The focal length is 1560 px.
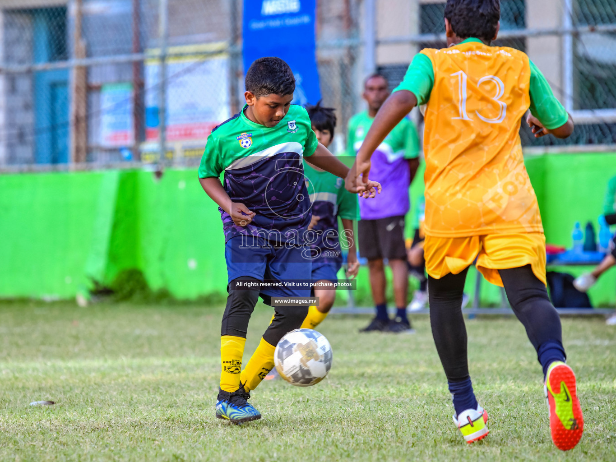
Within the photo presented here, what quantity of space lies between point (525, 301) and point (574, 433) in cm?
63

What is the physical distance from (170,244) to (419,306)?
402 centimetres

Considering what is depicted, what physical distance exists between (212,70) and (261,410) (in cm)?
1357

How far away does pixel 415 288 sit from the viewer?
18.3m

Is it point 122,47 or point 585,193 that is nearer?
point 585,193

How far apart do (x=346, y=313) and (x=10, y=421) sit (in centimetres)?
1095

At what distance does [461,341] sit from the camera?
6.02 metres

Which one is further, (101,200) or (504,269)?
(101,200)

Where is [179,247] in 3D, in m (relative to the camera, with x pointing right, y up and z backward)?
(-1.64, -0.22, -19.81)

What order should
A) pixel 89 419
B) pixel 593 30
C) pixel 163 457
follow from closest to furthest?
pixel 163 457
pixel 89 419
pixel 593 30

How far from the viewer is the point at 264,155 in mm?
6897

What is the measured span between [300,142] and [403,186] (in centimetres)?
696

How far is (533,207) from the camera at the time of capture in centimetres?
567

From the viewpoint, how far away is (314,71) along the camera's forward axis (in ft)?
48.4

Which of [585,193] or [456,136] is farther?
[585,193]

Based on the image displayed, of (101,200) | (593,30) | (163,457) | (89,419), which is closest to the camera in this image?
(163,457)

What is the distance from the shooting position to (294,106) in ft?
23.6

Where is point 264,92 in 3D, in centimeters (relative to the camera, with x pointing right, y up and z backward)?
(-19, 60, -672)

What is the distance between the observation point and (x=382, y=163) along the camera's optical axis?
13968 millimetres

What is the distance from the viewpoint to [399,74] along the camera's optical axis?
61.8 feet

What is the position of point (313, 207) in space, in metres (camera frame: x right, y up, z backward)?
(0.04, 0.16, -10.27)

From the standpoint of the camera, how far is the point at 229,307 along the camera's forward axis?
6849 mm

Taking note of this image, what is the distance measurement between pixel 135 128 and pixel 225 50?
16.4 feet
